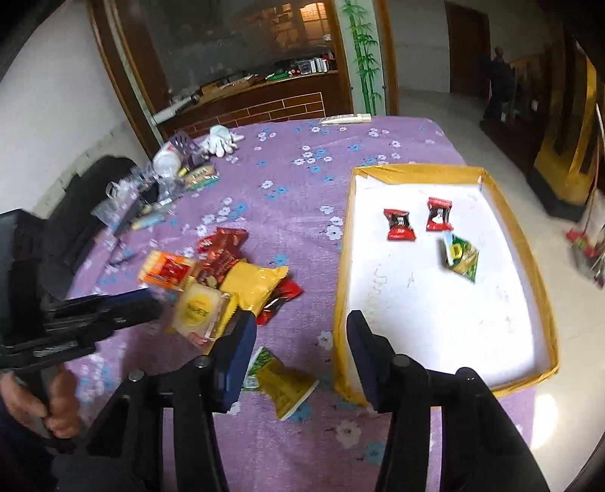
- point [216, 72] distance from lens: 1063 mm
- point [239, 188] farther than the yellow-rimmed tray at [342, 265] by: 207 mm
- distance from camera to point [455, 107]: 2483 mm
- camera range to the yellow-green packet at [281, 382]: 188 mm
